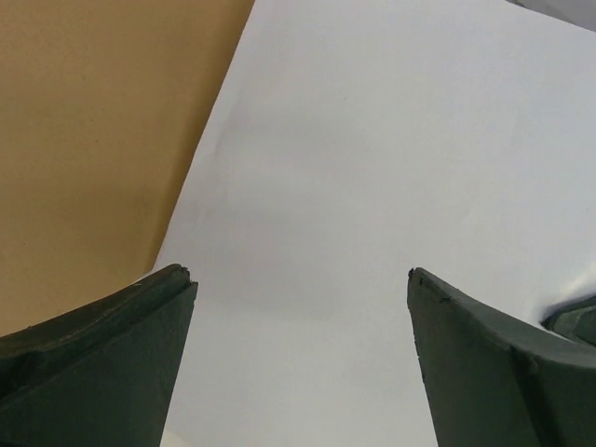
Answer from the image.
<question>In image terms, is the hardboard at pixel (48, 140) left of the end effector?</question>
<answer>Yes</answer>
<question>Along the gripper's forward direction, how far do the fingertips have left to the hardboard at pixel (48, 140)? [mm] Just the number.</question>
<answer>150</answer>
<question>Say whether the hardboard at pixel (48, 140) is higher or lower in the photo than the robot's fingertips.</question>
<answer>Higher</answer>
